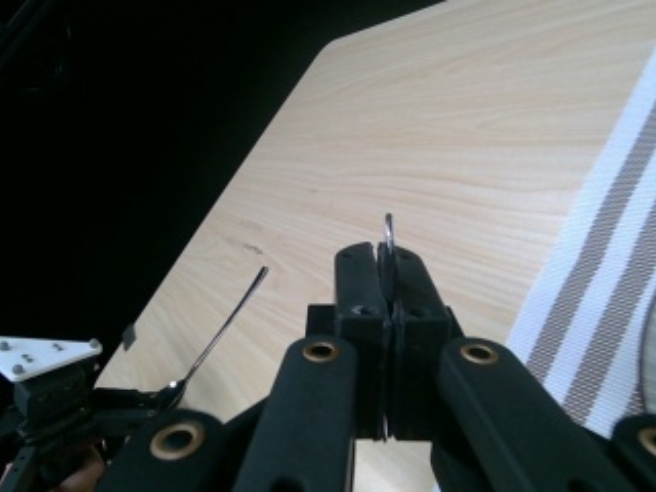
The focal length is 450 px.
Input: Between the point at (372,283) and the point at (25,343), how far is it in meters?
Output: 0.374 m
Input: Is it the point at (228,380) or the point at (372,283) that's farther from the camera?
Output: the point at (228,380)
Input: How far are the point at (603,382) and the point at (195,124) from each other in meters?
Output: 1.144 m
